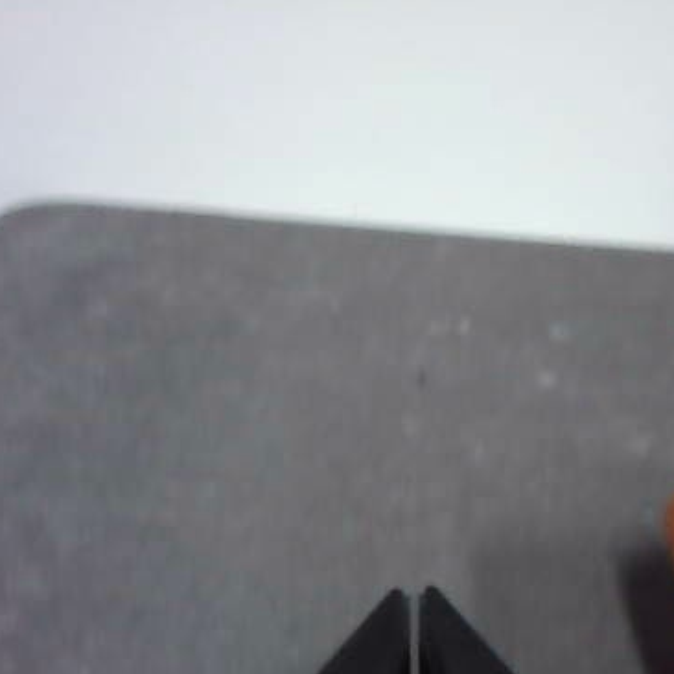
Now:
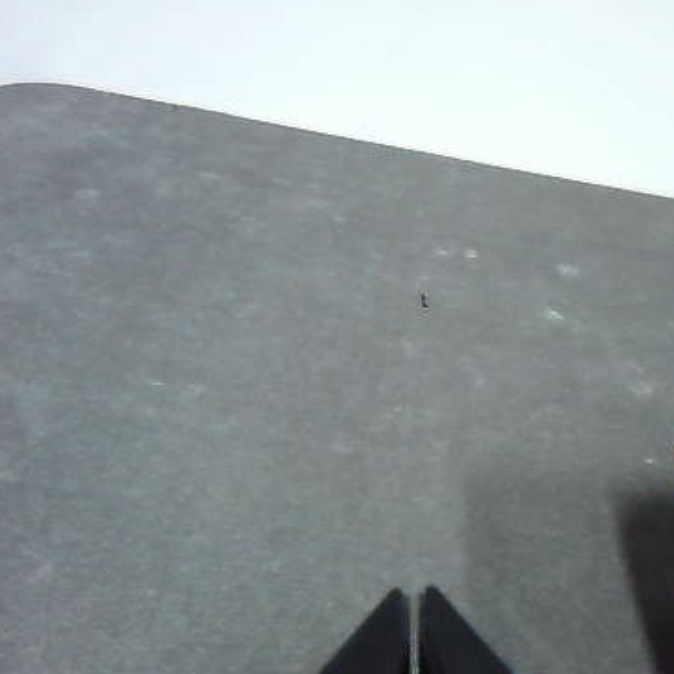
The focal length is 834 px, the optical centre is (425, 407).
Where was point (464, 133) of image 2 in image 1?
[451, 209]
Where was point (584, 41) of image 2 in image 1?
[555, 114]
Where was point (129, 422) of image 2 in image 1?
[151, 528]
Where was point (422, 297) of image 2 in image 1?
[420, 376]
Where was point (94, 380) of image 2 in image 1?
[116, 490]
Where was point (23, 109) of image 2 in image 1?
[34, 230]
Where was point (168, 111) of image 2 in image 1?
[170, 217]
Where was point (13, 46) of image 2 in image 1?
[21, 172]
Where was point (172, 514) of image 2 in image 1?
[195, 615]
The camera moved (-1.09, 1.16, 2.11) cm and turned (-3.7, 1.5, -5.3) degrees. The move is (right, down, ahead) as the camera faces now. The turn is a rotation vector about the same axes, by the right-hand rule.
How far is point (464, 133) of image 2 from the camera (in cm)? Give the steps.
Same point in image 1: (451, 209)
Lens distortion: small
Without the rotation = (451, 209) rotated by (3.7, -1.5, 5.3) degrees = (450, 154)
Parallax in y = 154 - 133 = 21 px
Pixels from centre = 154 - 407 = -253 px
Depth = (focal length * move down - pixels from centre * move ahead) / parallax = (834 * 1.16 - (-253) * 2.11) / 21 = (967.44 - (-533.83)) / 21 = 1501.27 / 21 = 71.5 cm
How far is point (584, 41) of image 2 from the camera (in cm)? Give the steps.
Same point in image 1: (555, 114)
Lens distortion: small
Without the rotation = (555, 114) rotated by (3.7, -1.5, 5.3) degrees = (565, 66)
Parallax in y = 66 - 41 = 25 px
Pixels from centre = 66 - 407 = -341 px
Depth = (focal length * move down - pixels from centre * move ahead) / parallax = (834 * 1.16 - (-341) * 2.11) / 25 = (967.44 - (-719.51)) / 25 = 1686.95 / 25 = 67.5 cm
